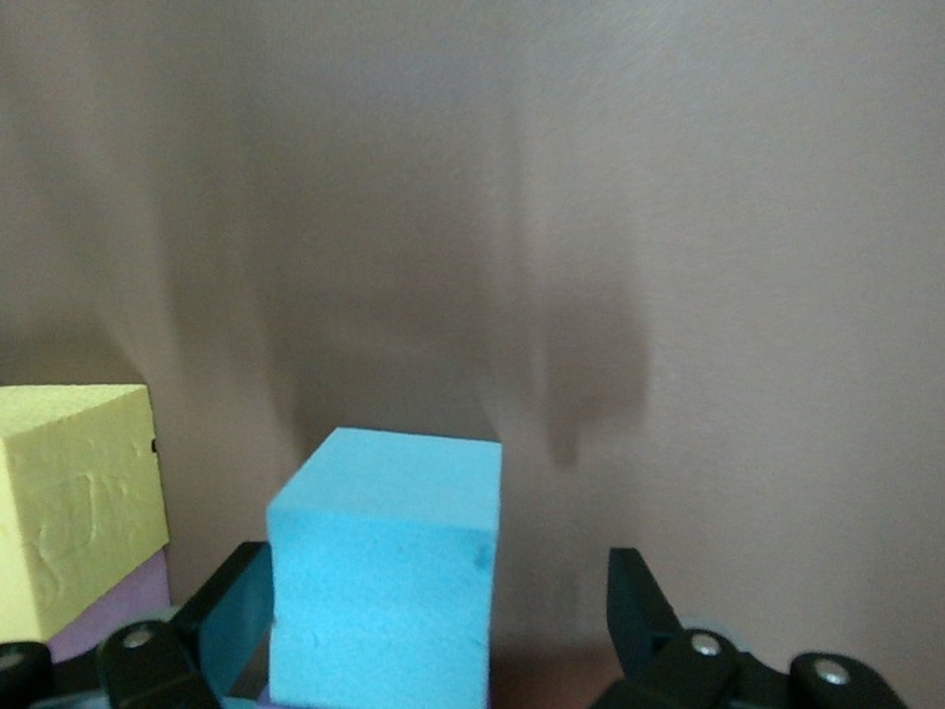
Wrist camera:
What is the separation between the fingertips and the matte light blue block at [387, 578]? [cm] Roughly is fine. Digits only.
3
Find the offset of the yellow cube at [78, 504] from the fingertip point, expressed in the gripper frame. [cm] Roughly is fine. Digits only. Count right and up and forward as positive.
(-11, +2, +1)
